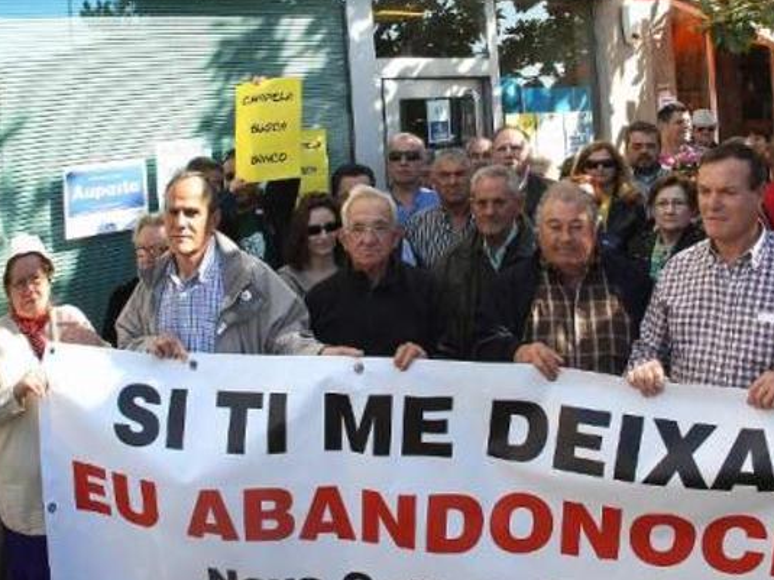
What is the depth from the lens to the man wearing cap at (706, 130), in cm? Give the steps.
Edges: (702, 108), (702, 152)
True span across the view ≈ 34.1 cm
Apparent span = 152 - 108 = 44 px
Focal length ≈ 1130 px
Depth = focal length * true span / apparent span = 1130 * 34.1 / 44 = 875.8 cm
